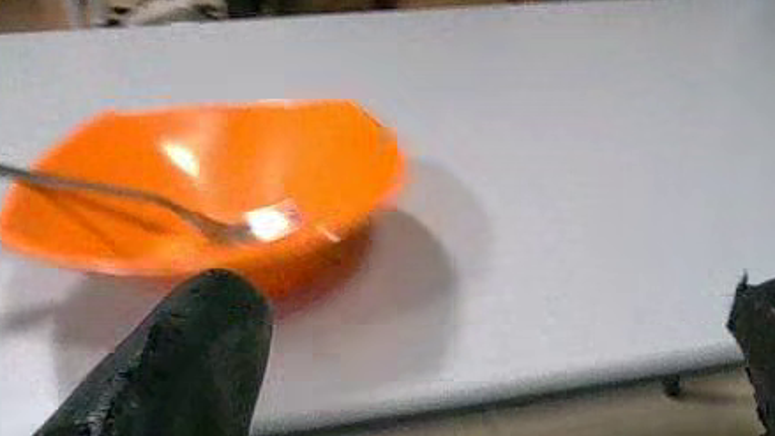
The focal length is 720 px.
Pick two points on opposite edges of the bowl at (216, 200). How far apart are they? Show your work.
Real size ≈ 17.7 cm
Opposite edges: (1, 208), (395, 195)
Size in the image = sqrt((395 - 1)^2 + (208 - 195)^2) = 394 px
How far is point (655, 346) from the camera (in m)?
0.317
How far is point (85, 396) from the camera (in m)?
0.068
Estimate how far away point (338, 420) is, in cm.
28.0
